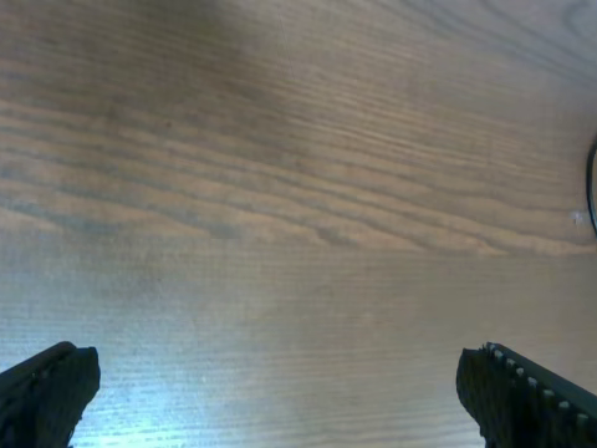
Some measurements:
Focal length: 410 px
Of the spot at (205, 194) and the spot at (424, 117), nearest the camera position is the spot at (205, 194).
Of the spot at (506, 357) and the spot at (182, 305), nearest the camera position is the spot at (506, 357).
Of the spot at (148, 228) and the spot at (572, 250), nearest the camera position is the spot at (148, 228).
From the lens, the spot at (526, 168) is about 41.4 centimeters away.
The vector from the spot at (424, 117) to the spot at (506, 357) has a length of 30.4 centimeters.
